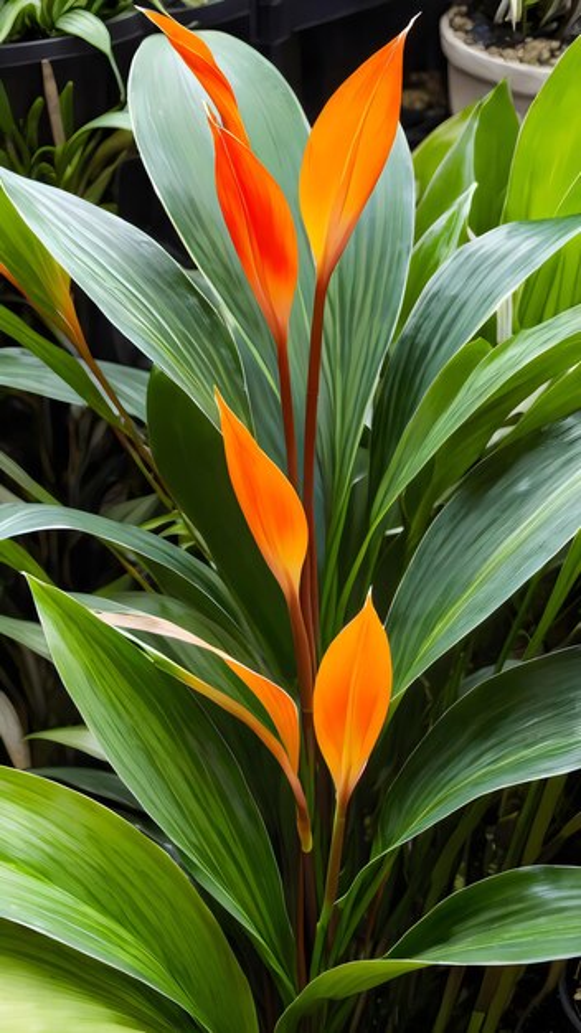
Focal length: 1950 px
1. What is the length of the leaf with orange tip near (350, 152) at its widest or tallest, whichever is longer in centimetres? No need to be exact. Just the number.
12
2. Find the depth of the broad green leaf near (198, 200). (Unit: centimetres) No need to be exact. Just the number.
106
